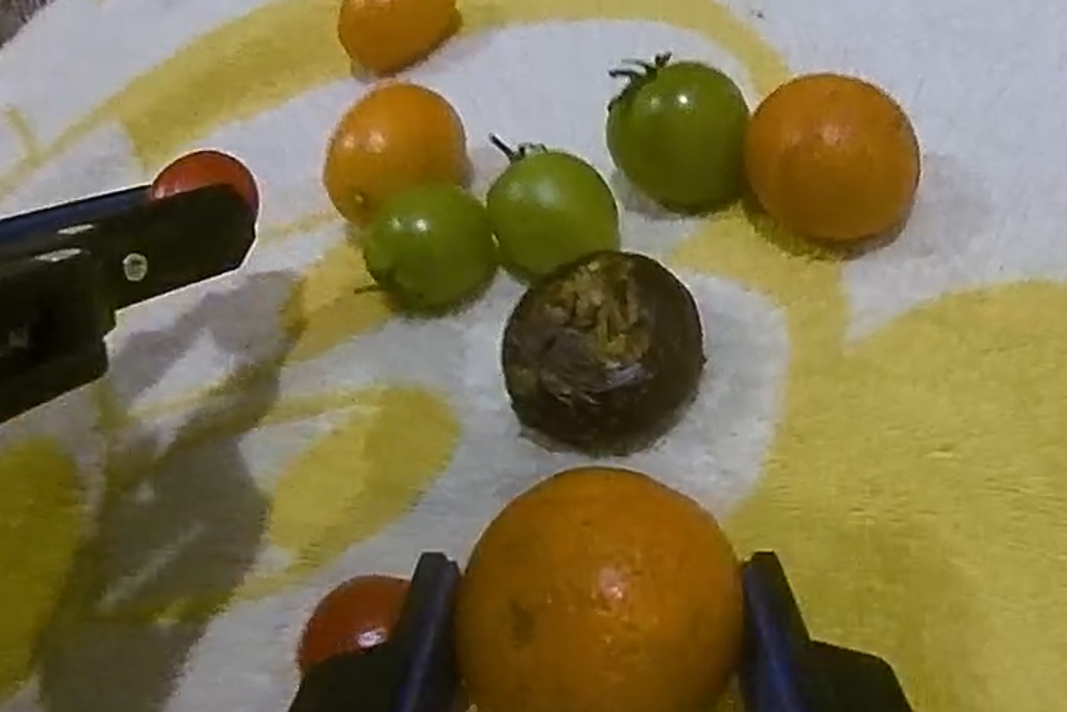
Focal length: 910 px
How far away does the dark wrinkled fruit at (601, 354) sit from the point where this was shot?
Approximately 0.168 meters.
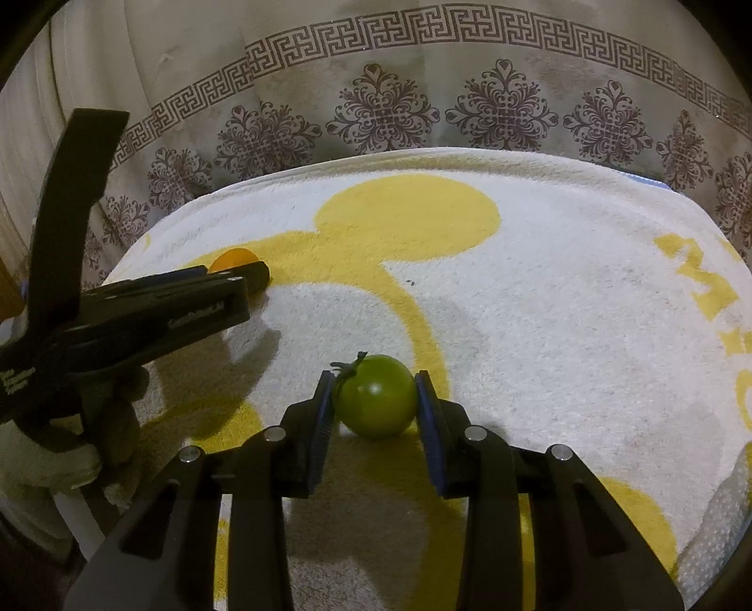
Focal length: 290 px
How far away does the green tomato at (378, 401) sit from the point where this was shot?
Approximately 0.100 meters.
